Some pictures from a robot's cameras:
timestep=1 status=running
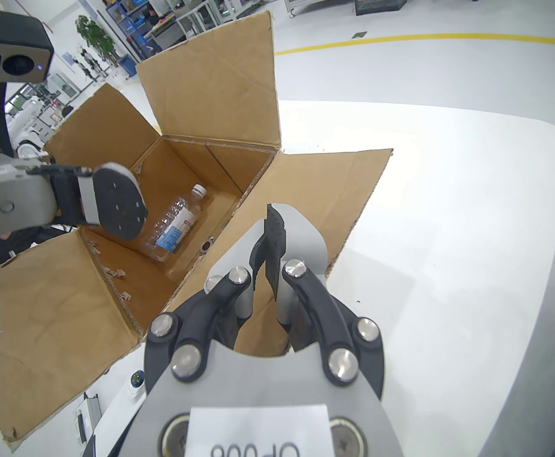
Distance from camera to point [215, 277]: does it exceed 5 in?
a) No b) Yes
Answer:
a)
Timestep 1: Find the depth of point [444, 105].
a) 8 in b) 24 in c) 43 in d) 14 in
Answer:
c)
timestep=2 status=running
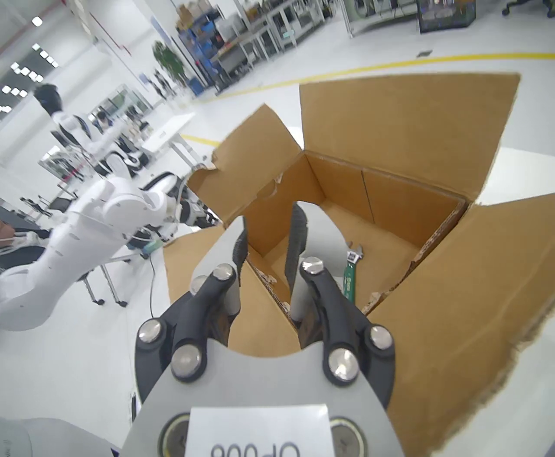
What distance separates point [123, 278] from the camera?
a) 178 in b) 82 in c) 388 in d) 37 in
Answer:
b)
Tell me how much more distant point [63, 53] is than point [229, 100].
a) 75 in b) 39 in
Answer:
b)
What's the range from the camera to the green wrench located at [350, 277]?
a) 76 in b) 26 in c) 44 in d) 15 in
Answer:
d)
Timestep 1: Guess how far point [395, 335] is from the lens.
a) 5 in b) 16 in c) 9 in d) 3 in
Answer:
c)
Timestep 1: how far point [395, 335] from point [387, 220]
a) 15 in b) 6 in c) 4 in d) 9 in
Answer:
b)
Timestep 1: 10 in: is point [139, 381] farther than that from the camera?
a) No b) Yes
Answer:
b)
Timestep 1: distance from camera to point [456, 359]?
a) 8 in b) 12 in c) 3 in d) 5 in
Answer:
a)
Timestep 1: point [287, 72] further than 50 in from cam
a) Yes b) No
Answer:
a)
